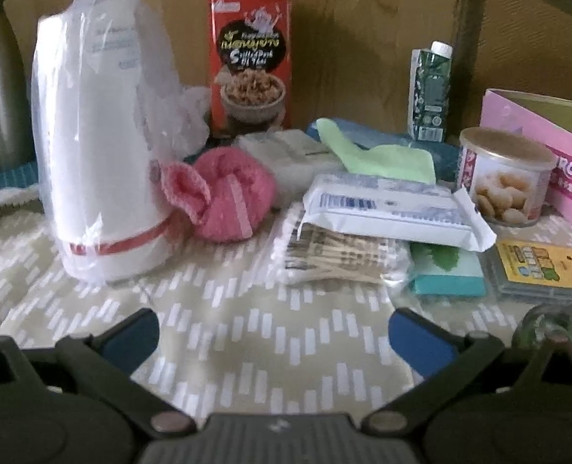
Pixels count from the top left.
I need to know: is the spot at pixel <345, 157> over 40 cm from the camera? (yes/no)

no

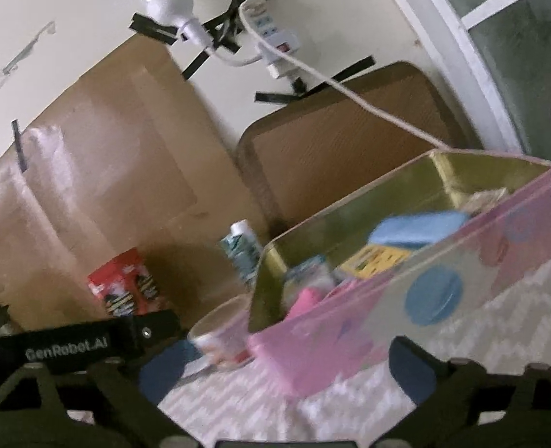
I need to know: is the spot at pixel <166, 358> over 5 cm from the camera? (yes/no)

yes

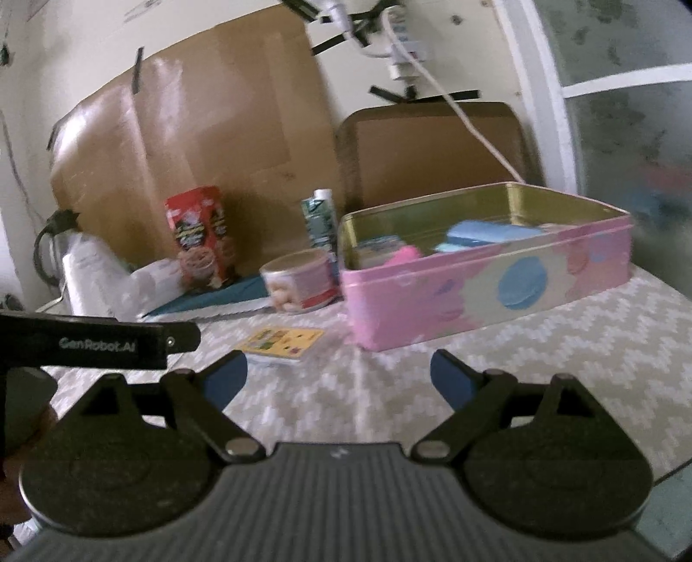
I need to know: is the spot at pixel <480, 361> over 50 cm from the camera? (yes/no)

no

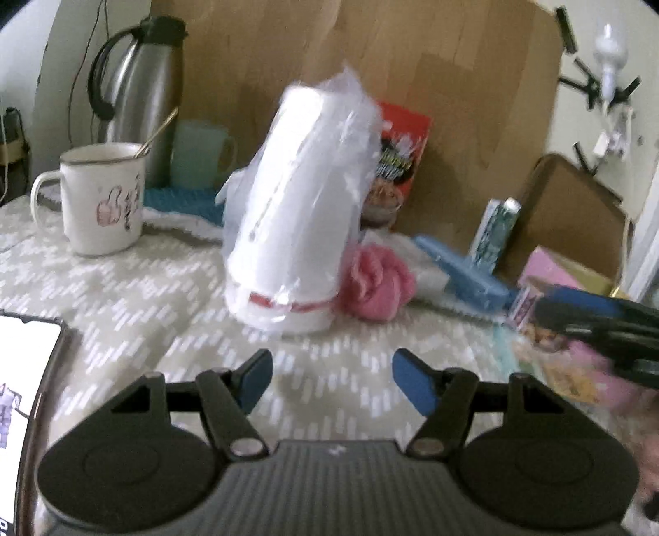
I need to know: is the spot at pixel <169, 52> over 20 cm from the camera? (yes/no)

yes

